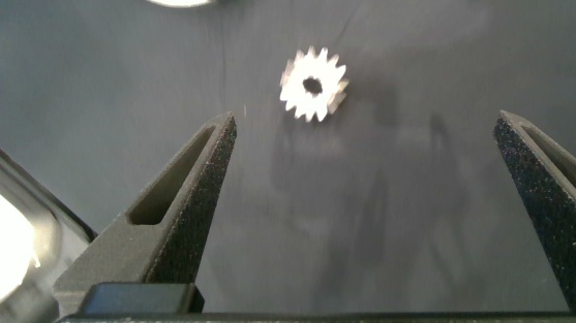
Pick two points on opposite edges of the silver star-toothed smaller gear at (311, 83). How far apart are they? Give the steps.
Physical size ≈ 4.0 cm
Opposite edges: (283, 76), (342, 91)
Size in pixels = √((342 − 283)² + (91 − 76)²) = 61 px
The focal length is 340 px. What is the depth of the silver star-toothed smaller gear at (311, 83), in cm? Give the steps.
Depth = focal length × physical size / size in pixels = 340 × 4.0 / 61 = 22.3 cm
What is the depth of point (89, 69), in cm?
25.0
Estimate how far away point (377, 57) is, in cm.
23.0
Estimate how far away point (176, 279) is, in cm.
7.7
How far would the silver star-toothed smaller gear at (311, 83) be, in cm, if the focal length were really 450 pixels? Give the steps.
Depth = focal length × physical size / size in pixels = 450 × 4.0 / 61 = 29.5 cm
